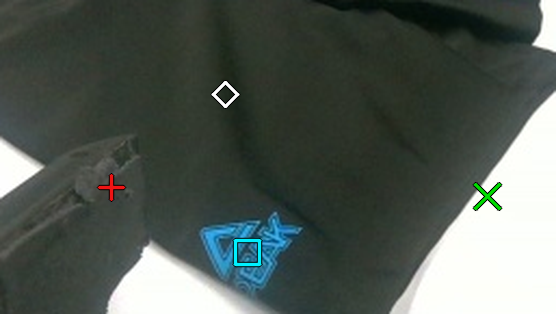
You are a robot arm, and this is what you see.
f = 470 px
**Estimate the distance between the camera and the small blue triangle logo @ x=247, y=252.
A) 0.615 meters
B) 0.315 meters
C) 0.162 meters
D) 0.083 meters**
C

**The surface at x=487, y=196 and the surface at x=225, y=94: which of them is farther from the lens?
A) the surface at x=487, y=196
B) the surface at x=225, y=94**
B

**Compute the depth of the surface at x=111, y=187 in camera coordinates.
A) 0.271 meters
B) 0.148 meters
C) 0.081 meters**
C

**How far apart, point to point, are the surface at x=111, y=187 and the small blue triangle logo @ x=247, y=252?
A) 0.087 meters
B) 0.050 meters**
A

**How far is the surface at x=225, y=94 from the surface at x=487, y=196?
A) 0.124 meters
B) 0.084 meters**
A

